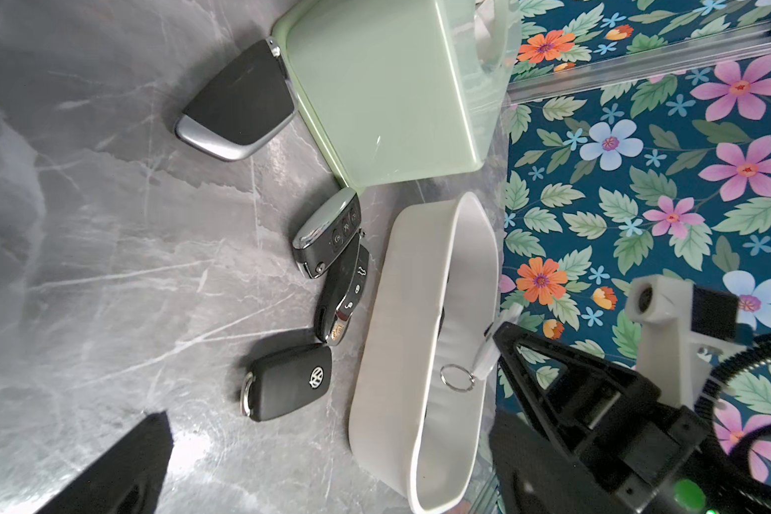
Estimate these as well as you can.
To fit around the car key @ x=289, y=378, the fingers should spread 3.6 centimeters.
